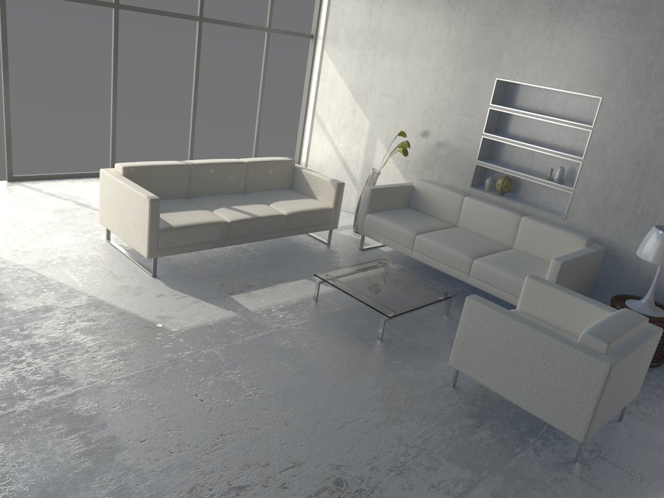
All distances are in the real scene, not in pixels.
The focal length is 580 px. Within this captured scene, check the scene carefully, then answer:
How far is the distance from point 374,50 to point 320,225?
2.05 meters

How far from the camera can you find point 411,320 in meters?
4.09

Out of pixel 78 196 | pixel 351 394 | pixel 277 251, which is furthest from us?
pixel 78 196

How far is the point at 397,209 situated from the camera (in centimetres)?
540

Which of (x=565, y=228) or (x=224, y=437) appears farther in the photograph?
(x=565, y=228)

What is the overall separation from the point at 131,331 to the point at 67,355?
406 mm

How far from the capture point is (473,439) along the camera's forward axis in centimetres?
292

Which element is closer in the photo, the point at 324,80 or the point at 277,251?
the point at 277,251

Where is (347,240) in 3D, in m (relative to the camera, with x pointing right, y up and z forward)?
(0.15, 0.08, 5.49)

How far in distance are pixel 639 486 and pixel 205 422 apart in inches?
83.0

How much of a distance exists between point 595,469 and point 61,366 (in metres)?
2.75

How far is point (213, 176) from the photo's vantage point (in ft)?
15.9

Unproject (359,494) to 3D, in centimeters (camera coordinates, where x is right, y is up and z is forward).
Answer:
(12, -105, 245)

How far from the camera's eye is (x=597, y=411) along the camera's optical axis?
2.71 metres

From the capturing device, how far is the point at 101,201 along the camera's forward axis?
4425 millimetres

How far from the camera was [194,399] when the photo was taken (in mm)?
2879

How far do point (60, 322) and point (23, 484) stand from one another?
1290 millimetres

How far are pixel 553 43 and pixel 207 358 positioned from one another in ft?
11.8

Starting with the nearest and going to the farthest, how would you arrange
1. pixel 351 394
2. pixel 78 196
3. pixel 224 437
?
pixel 224 437 → pixel 351 394 → pixel 78 196

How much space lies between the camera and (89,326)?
3.37m

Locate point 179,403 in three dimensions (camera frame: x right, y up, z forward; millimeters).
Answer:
(-750, -760, 2837)

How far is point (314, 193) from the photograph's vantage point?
533cm
